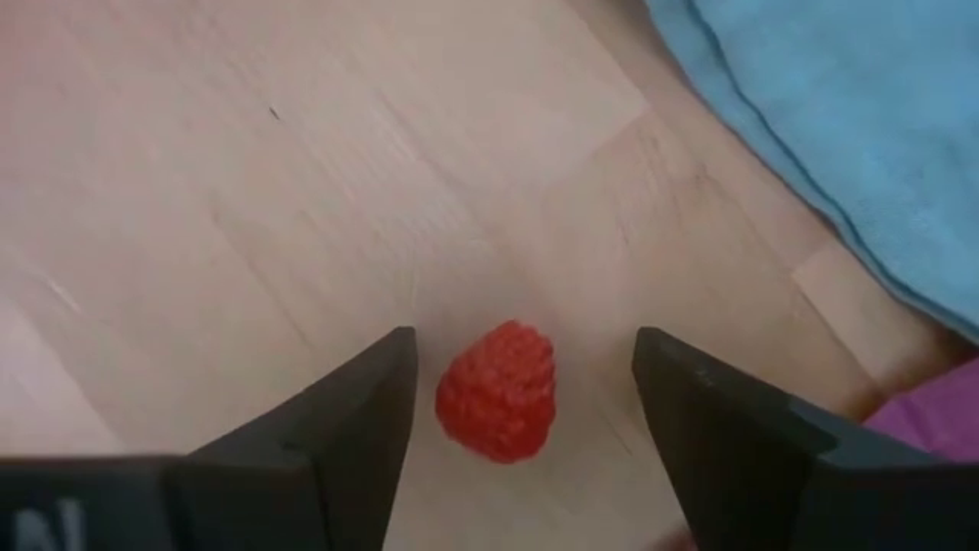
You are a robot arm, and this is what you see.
Do you know how far the fingertips are from the red raspberry at (x=497, y=389) (inches)? Number only.
=> 1.0
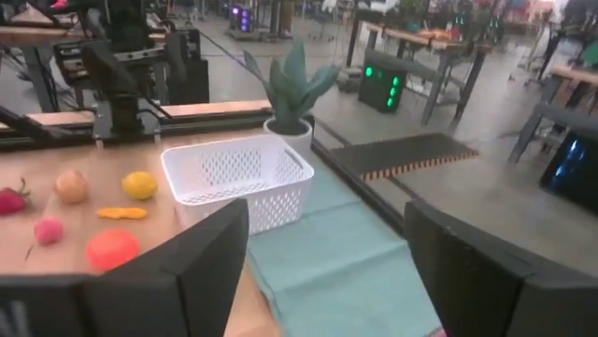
Do you know how far the fingertips are from the tupperware at (x=237, y=178) (inches)? Number only.
=> 17.3
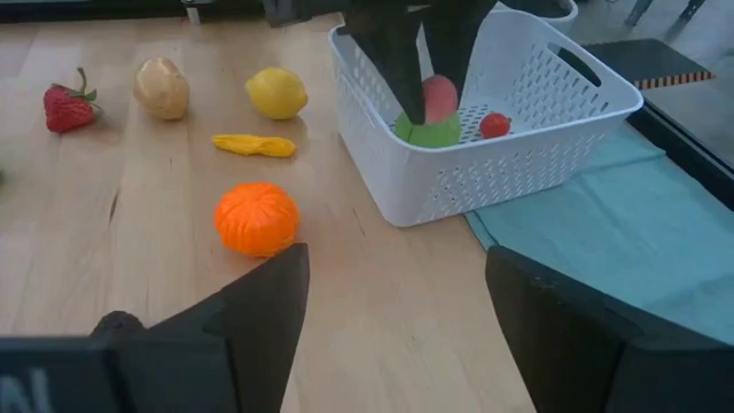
Do you know how far the fingertips are from the strawberry at (x=67, y=106) (inches)? Number only.
=> 12.6
